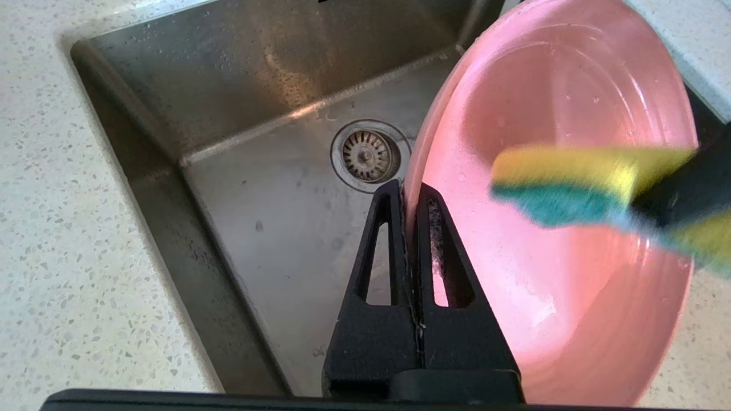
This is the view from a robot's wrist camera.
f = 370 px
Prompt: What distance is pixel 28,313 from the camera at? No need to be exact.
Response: Around 8 in

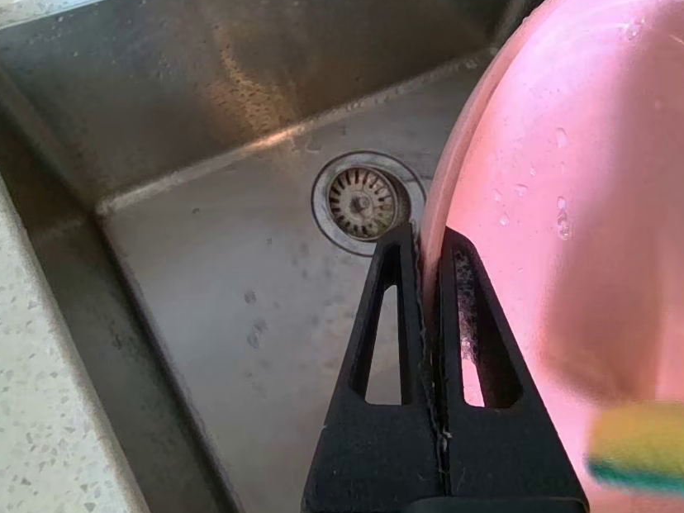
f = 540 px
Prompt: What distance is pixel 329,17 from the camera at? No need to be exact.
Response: Around 17 in

